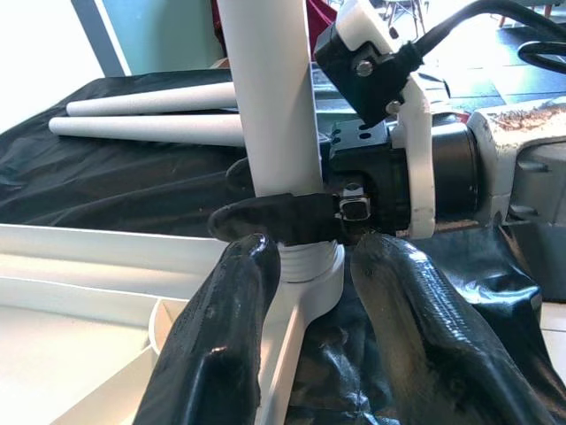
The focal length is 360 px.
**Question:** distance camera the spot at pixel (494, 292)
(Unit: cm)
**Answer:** 21.4

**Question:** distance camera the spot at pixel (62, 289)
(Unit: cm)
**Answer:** 21.9

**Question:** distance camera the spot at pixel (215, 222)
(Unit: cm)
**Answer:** 17.6

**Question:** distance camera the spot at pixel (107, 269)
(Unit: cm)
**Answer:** 26.0

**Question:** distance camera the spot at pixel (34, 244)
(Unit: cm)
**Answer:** 27.7

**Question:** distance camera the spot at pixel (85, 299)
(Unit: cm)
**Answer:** 21.7

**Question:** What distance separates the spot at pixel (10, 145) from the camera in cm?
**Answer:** 47.6

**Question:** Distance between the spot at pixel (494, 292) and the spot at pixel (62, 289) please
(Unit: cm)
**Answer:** 26.2

